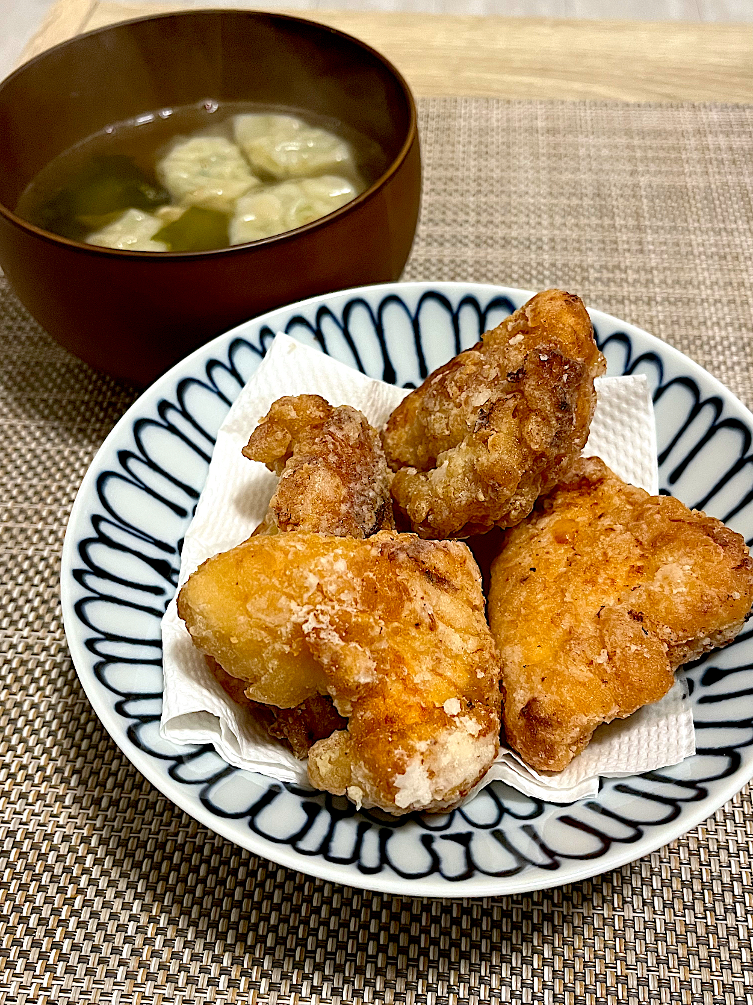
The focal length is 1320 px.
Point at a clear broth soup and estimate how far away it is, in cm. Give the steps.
Pixel: (202, 179)
Endpoints: (18, 203), (386, 158)
Size in pixels = √((386 − 18)² + (203 − 158)²) = 371 px
Physical size ≈ 11.4 cm
Distance from the camera = focal length × physical size / size in pixels = 1320 × 11.4 / 371 = 40.6 cm
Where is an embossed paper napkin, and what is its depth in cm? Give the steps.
Pixel: (245, 511)
Endpoints: (189, 528), (683, 681)
Size in pixels = √((683 − 189)² + (681 − 528)²) = 517 px
Physical size ≈ 13.3 cm
Distance from the camera = focal length × physical size / size in pixels = 1320 × 13.3 / 517 = 34.0 cm
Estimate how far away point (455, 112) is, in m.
0.525
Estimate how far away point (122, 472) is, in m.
0.336
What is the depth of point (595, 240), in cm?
46.5
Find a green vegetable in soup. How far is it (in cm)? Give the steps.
Pixel: (99, 197)
Endpoints: (32, 222), (151, 178)
Size in pixels = √((151 − 32)² + (222 − 178)²) = 127 px
Physical size ≈ 3.8 cm
Distance from the camera = focal length × physical size / size in pixels = 1320 × 3.8 / 127 = 39.5 cm
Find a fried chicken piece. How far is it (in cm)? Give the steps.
Pixel: (317, 502)
Endpoints: (296, 756), (326, 403)
Size in pixels = √((326 − 296)² + (756 − 403)²) = 354 px
Physical size ≈ 8.7 cm
Distance from the camera = focal length × physical size / size in pixels = 1320 × 8.7 / 354 = 32.4 cm
